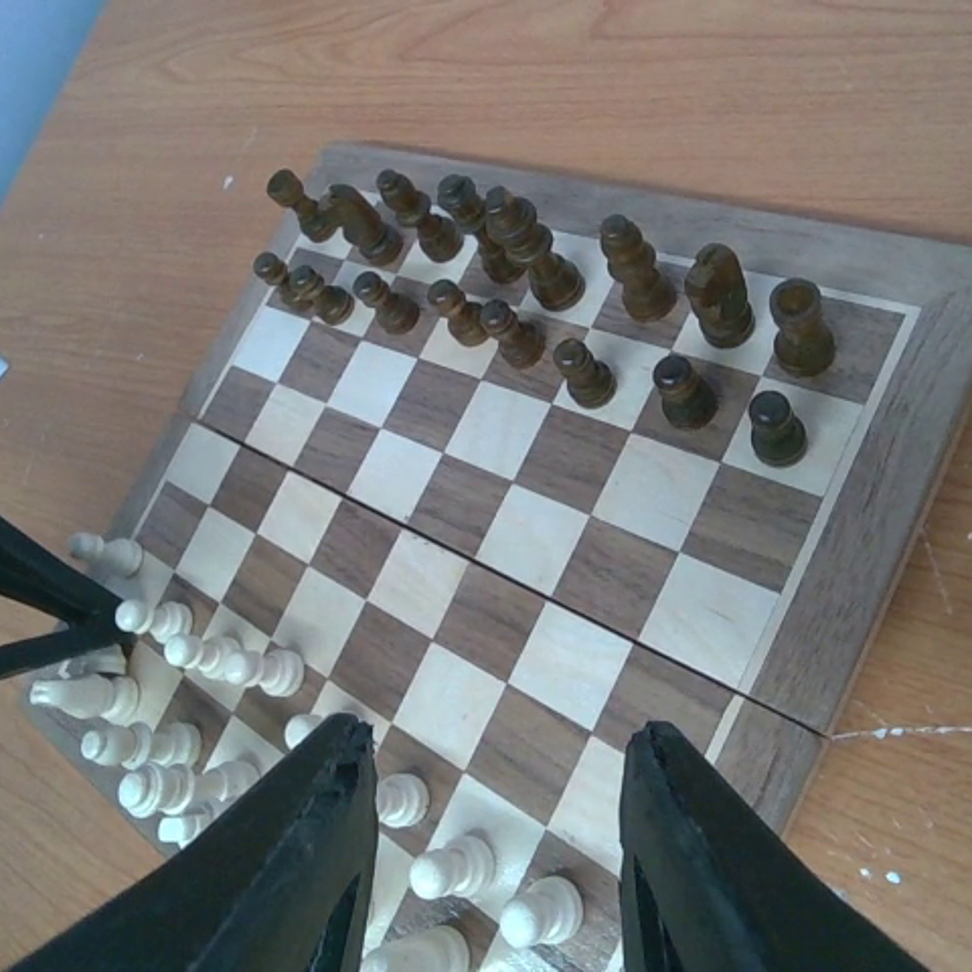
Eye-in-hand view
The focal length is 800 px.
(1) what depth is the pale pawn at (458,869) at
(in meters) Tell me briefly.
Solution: Roughly 0.215 meters.
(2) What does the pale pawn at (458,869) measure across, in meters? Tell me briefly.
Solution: Probably around 0.014 meters.
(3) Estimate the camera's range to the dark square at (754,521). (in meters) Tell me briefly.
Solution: Estimated at 0.226 meters.
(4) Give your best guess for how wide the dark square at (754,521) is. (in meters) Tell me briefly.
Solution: The dark square at (754,521): about 0.029 meters.
